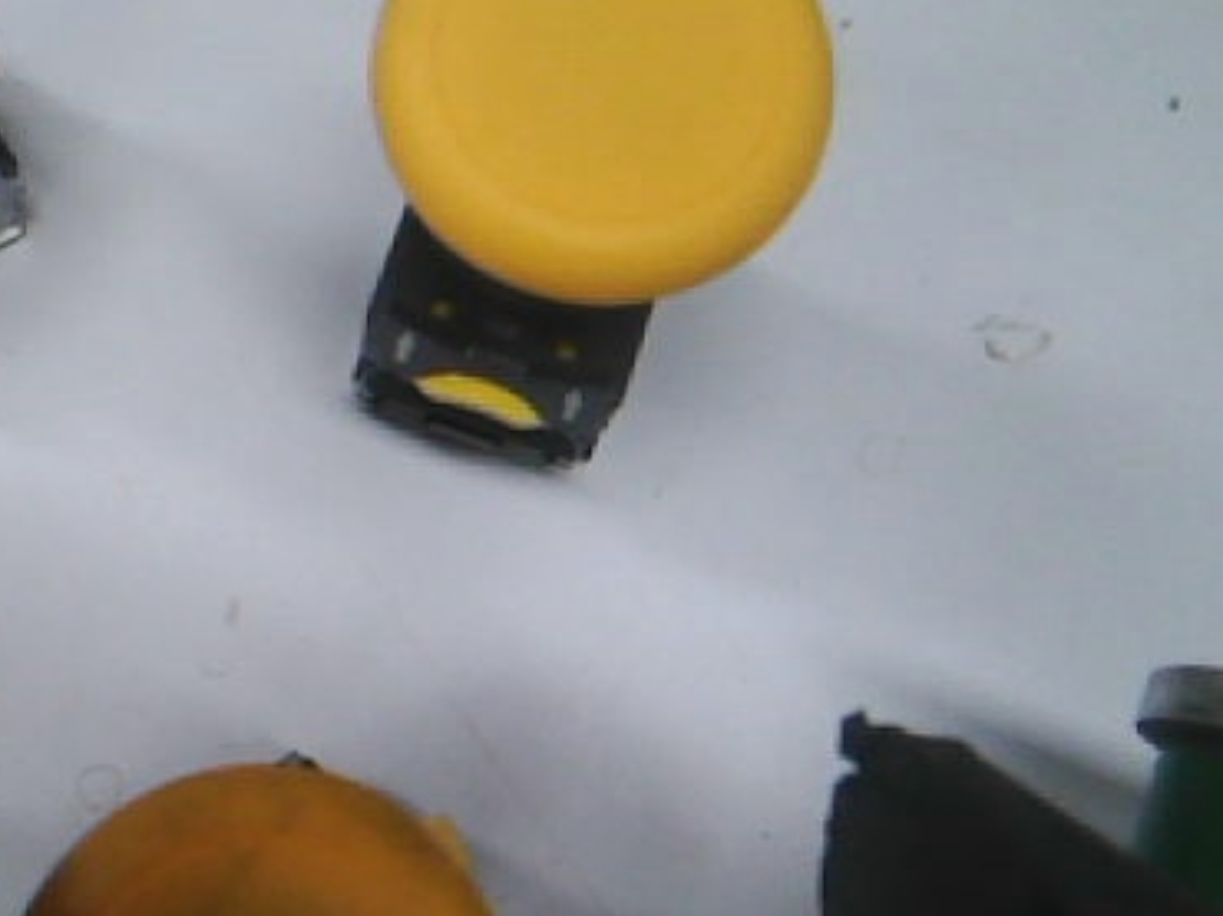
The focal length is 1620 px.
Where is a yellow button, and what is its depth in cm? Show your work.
Location: (599, 74)
Endpoints: (375, 81), (831, 81)
Apparent size = 831 - 375 = 456 px
Physical size: about 3.8 cm
Depth = focal length * physical size / apparent size = 1620 * 3.8 / 456 = 13.5 cm
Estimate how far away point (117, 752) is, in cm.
19.4
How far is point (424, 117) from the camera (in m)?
0.131
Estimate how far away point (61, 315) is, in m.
0.204
